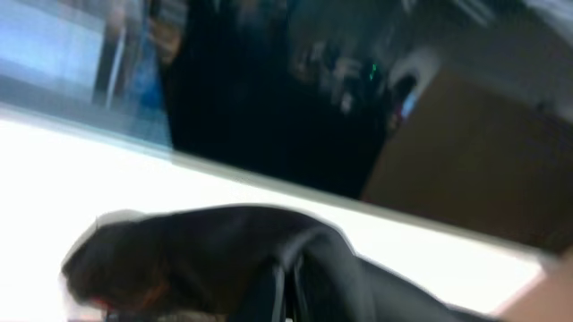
[request] is the surface at (175, 71) more distant from the lens than the surface at (63, 142)
True or false?
[reply] True
[request] Which has the larger distance to the camera, the surface at (135, 24) or the surface at (410, 32)?
[reply] The surface at (410, 32)
[request] How far does the camera sit from the surface at (314, 21) in centimeters?
[reply] 62.1 centimetres
[request] i need the depth for the surface at (440, 13)
(Unit: centimeters)
[reply] 63.9 centimetres
[request] how far the surface at (135, 24) from the surface at (314, 21)
(Unit: centimeters)
[reply] 35.4 centimetres
